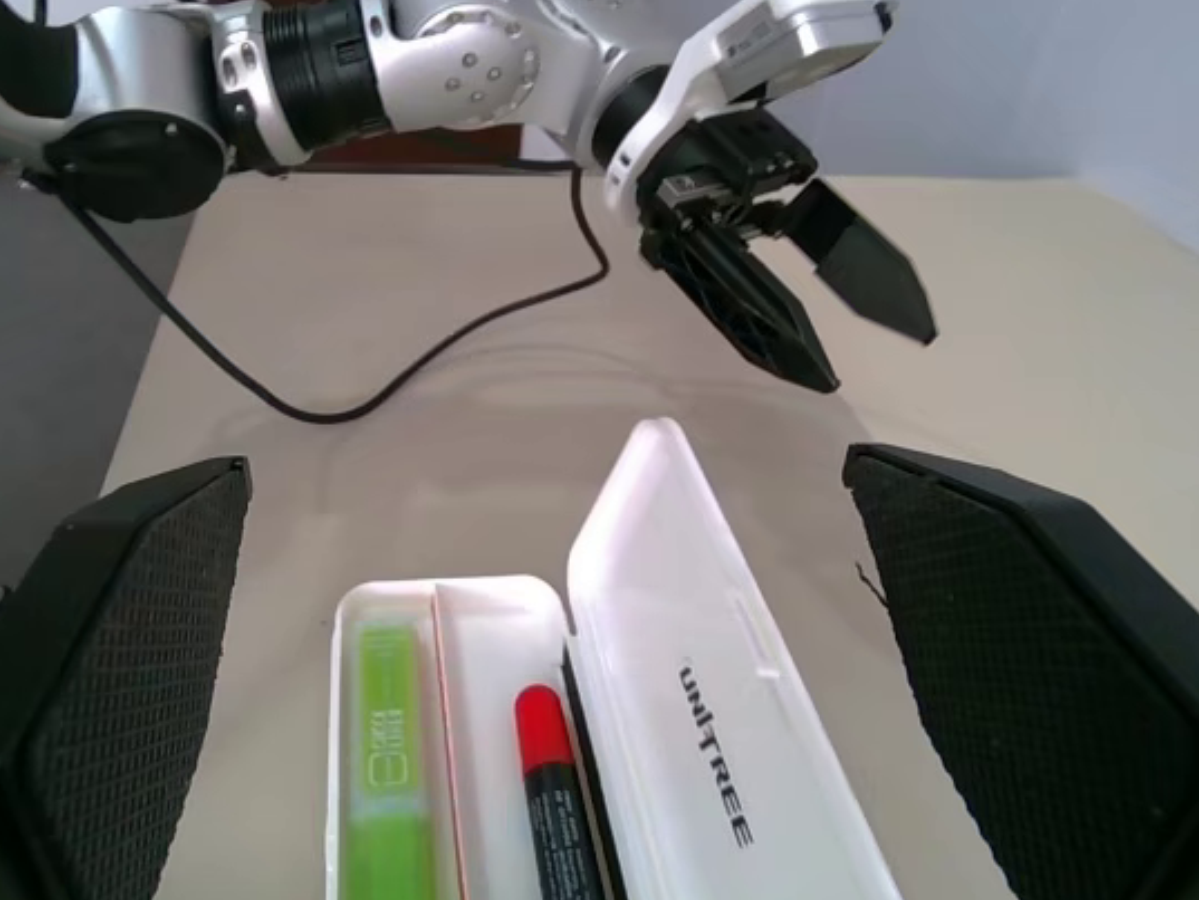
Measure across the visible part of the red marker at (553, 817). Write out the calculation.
Real span: about 1.7 cm
Endpoints: (531, 822), (586, 811)
Span in pixels = sqrt((586 - 531)^2 + (822 - 811)^2) = 56 px
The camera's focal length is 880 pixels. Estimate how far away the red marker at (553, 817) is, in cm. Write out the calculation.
Distance = focal length * real span / span in pixels = 880 * 1.7 / 56 = 26.7 cm
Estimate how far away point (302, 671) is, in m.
0.315
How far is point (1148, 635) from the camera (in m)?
0.060
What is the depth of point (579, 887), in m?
0.244
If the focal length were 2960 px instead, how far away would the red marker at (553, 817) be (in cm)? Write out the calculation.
Distance = focal length * real span / span in pixels = 2960 * 1.7 / 56 = 89.9 cm
